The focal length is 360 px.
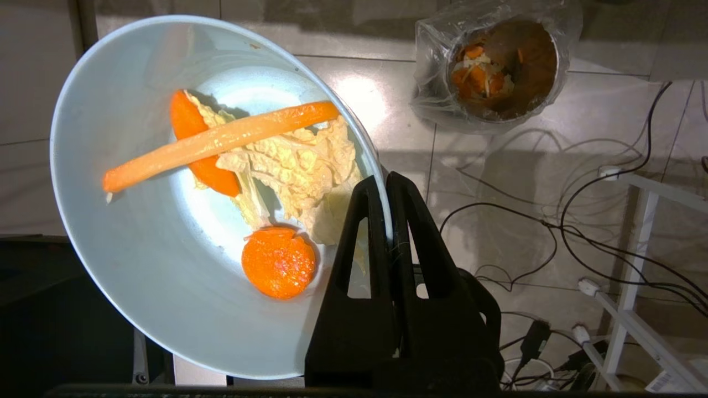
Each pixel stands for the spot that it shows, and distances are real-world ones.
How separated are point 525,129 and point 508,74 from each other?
169 millimetres

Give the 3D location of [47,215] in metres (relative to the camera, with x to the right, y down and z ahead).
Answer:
(-0.787, 0.034, 0.900)

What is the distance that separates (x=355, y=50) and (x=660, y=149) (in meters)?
0.84

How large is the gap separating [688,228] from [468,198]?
23.50 inches

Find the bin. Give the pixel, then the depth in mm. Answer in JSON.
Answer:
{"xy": [498, 64], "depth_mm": 853}

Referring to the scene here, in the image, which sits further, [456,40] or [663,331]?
[663,331]

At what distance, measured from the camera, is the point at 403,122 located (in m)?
0.98

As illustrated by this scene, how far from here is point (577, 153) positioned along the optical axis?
949 mm

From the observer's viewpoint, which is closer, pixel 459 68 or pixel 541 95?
pixel 541 95

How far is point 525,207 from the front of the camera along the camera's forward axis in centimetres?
100.5

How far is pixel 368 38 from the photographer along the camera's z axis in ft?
3.07

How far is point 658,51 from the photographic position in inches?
33.65

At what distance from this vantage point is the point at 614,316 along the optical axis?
901 millimetres

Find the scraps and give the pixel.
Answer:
(265, 166)

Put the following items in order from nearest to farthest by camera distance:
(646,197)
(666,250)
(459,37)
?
(459,37)
(646,197)
(666,250)

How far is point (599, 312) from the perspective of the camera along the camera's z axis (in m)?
1.06

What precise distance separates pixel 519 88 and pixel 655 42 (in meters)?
0.39

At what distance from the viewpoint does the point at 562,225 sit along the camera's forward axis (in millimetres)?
1005

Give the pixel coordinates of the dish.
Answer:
(138, 265)

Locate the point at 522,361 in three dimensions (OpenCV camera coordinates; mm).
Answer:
(536, 512, 1129)
